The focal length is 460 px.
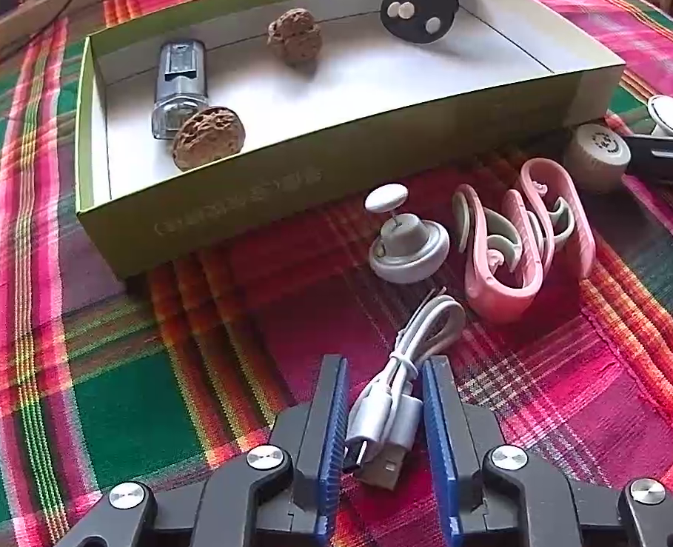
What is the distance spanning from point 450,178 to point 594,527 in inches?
5.54

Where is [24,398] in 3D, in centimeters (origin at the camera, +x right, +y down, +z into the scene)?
(-10.8, 4.3, 12.5)

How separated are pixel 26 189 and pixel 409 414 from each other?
0.199 metres

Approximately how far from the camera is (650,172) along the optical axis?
15.7cm

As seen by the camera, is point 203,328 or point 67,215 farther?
point 67,215

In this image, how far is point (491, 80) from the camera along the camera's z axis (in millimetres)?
213

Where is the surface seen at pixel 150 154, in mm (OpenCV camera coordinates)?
(-83, -51, 184)

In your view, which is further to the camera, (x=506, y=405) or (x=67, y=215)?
(x=67, y=215)

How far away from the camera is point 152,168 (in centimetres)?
17.9

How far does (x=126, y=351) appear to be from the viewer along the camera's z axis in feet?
0.445

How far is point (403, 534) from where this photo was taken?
10.4 centimetres

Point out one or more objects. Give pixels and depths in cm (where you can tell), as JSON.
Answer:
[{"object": "power strip", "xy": [52, 3], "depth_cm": 29.5}, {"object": "bundled white USB cable", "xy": [385, 417]}, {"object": "green-and-white box", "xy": [311, 166], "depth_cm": 14.5}, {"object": "white knob", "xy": [407, 247], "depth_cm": 13.6}]

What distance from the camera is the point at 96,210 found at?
12.1 cm

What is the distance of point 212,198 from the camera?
0.137 meters

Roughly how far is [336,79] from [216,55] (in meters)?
0.074

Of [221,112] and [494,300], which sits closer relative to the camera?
[494,300]

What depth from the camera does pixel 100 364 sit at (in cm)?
13.3

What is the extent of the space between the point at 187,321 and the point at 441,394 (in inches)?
3.33
